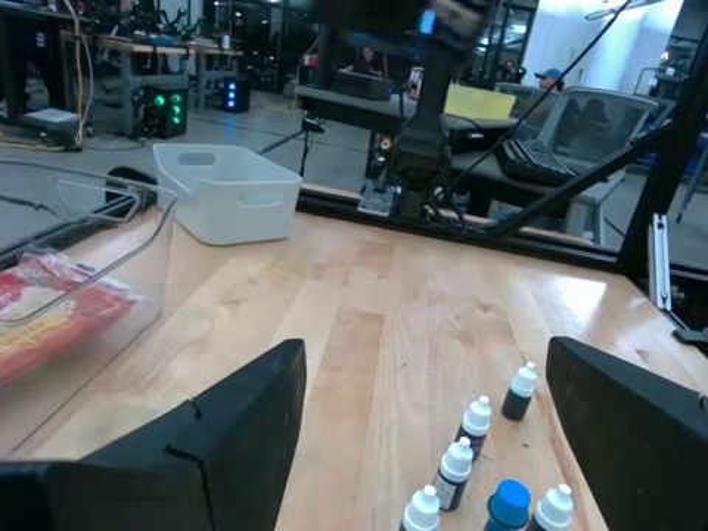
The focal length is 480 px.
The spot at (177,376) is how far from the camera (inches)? The spot at (177,376) sits about 14.5 in away.
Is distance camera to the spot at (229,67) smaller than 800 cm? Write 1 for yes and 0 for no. 1
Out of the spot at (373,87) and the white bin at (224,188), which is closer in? Should be the white bin at (224,188).
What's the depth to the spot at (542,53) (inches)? The depth is 183.0 in.
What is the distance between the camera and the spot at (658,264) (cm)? Somewhere near 66.8 cm.
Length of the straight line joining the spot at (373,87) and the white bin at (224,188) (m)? About 0.747 m apart.
